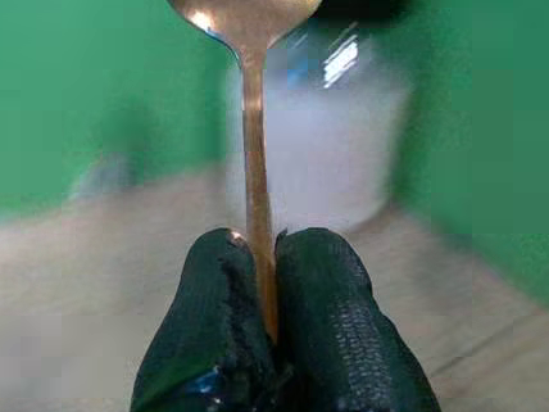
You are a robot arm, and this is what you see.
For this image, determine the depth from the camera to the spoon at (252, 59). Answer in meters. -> 0.117
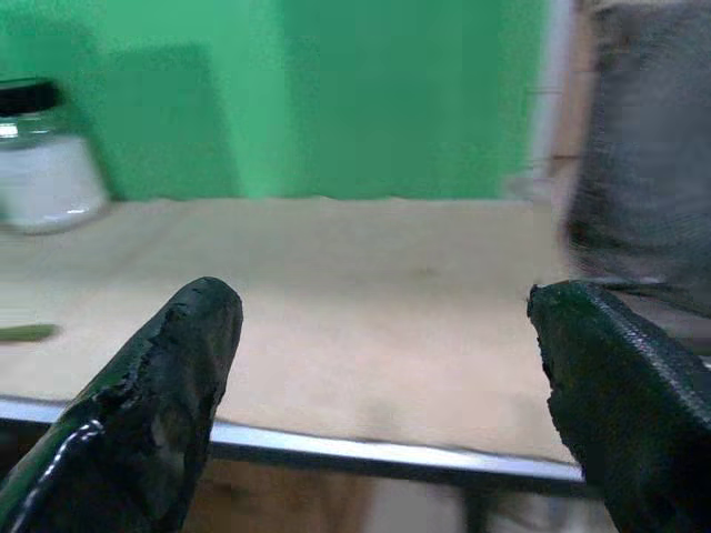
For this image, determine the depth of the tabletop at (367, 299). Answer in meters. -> 0.353
